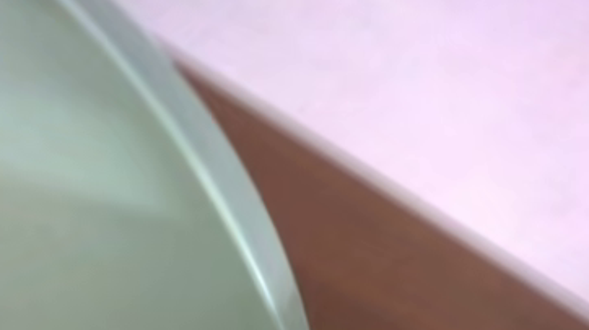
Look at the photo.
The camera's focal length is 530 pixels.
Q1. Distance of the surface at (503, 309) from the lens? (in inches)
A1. 22.0

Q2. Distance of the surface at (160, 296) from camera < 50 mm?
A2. no

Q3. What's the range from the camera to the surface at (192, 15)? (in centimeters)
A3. 50.7

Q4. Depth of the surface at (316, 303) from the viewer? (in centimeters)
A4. 44.5

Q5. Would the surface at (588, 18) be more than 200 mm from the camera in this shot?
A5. yes

